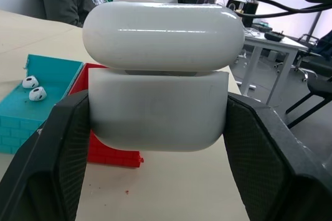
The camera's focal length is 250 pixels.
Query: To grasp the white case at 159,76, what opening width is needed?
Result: 3 cm
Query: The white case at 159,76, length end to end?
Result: 5 cm
